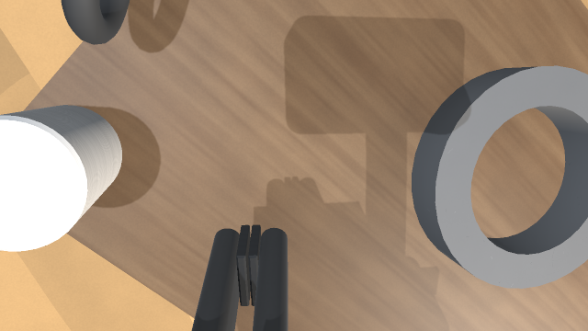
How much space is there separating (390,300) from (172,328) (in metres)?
0.116

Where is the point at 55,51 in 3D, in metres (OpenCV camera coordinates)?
(-0.100, -0.048, 0.180)

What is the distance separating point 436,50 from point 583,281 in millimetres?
174

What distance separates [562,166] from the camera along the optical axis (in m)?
0.243

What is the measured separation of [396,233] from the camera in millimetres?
229

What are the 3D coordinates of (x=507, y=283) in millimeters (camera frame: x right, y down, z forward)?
(110, 61, 221)

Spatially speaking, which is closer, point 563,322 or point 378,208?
point 378,208

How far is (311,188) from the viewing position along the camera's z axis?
21.4 centimetres

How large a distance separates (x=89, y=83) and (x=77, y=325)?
4.51 inches

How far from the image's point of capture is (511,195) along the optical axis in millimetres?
240

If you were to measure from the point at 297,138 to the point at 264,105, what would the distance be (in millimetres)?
23

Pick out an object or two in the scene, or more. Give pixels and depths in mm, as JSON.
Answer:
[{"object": "cylinder", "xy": [51, 172], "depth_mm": 130}]

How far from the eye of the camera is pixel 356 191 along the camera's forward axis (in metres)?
0.220

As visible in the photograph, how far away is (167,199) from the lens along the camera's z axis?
0.658 ft

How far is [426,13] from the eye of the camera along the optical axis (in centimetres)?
21.0

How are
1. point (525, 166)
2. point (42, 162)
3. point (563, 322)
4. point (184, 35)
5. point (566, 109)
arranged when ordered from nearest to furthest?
point (42, 162), point (184, 35), point (566, 109), point (525, 166), point (563, 322)

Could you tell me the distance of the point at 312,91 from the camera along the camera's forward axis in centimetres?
20.5

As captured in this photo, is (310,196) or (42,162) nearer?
(42,162)
